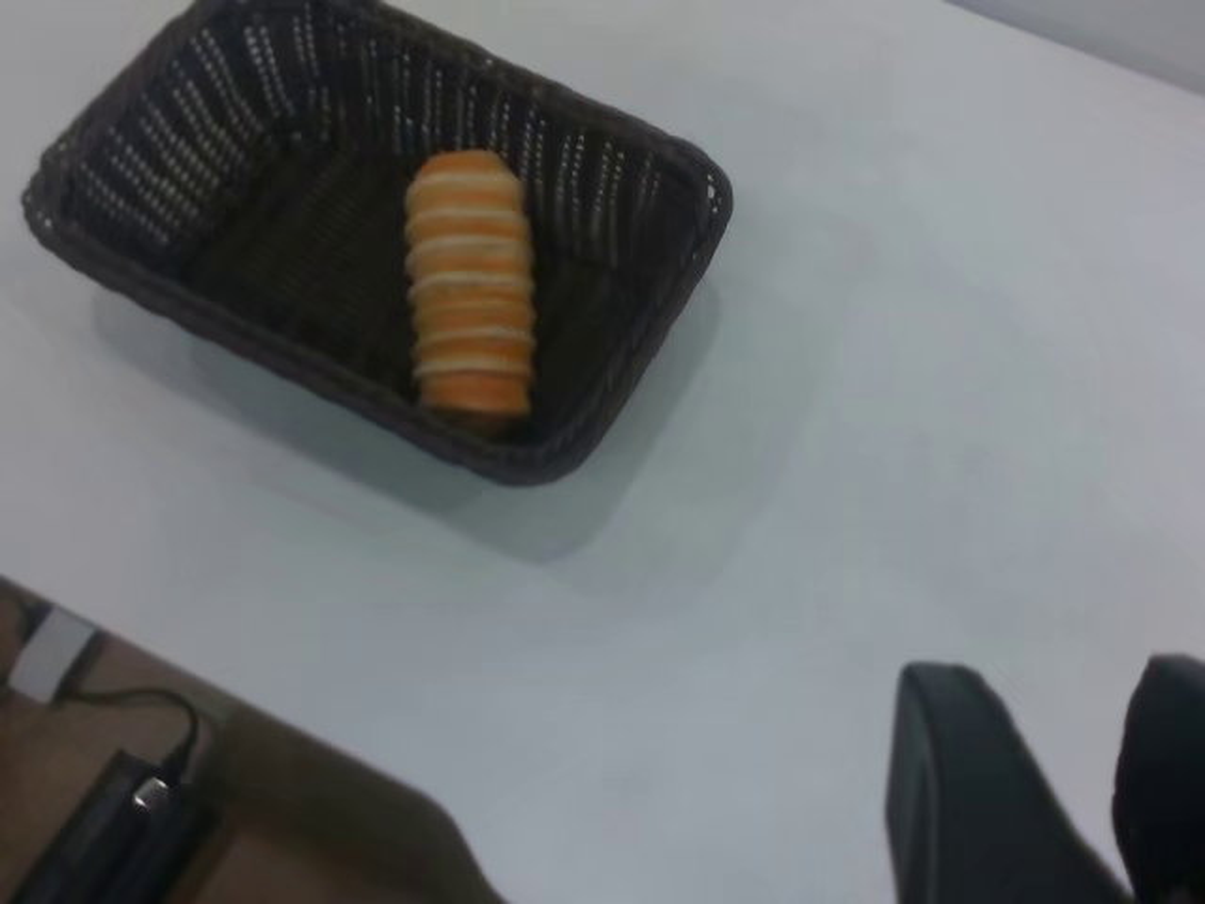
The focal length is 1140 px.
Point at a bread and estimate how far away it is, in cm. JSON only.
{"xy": [473, 283], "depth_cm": 55.4}
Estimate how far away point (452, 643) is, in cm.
54.0
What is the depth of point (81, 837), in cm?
129.6
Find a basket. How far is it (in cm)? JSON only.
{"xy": [706, 208], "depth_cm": 52.8}
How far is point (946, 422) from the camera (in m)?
0.596
